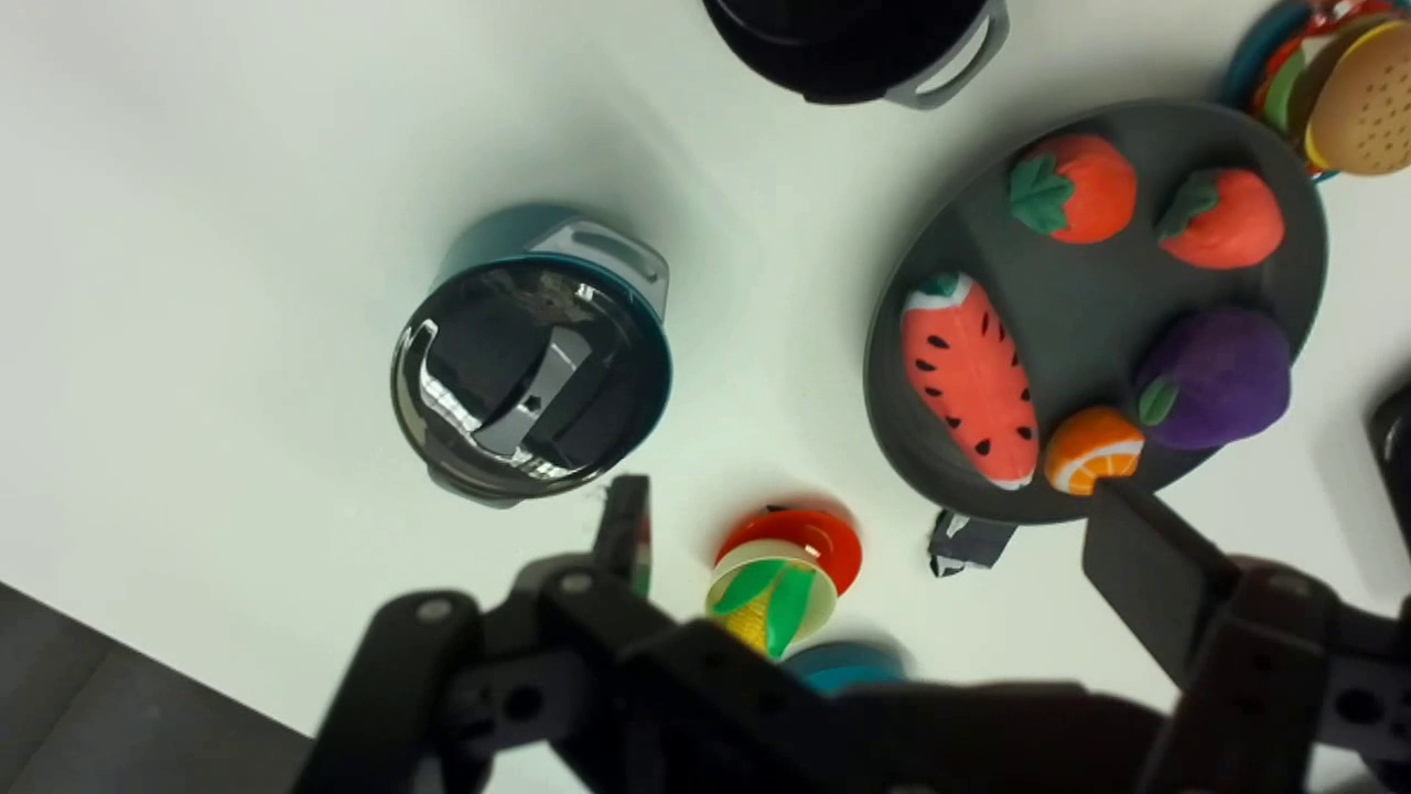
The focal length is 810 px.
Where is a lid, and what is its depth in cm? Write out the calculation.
Position in the image: (531, 365)
Edge pixels: (396, 410), (664, 342)
Size in pixels = sqrt((664 - 396)^2 + (410 - 342)^2) = 276 px
Real size: about 11.9 cm
Distance = focal length * real size / size in pixels = 810 * 11.9 / 276 = 34.9 cm
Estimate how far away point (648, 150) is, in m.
0.40
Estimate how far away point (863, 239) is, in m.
0.43
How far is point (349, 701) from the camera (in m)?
0.09
